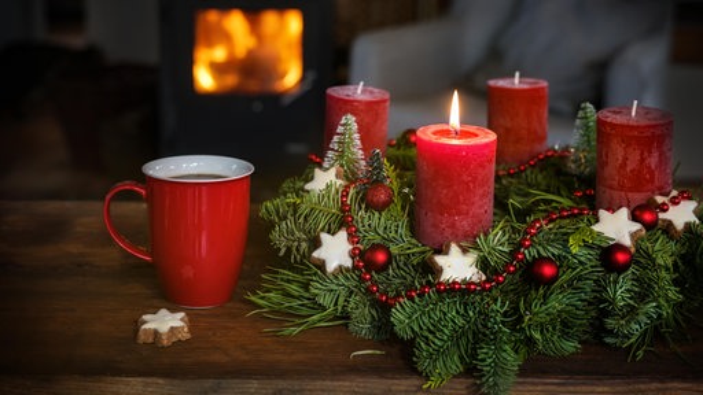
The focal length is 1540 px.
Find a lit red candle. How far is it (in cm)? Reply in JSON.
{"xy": [453, 181], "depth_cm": 123.7}
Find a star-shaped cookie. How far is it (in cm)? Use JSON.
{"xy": [456, 265], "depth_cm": 122.2}
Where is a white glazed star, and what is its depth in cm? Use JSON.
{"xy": [618, 226], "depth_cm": 125.4}
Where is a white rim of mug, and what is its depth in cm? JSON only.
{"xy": [197, 168], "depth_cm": 133.5}
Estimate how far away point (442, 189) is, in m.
1.24
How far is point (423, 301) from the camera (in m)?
1.21
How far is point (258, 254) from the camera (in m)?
1.44
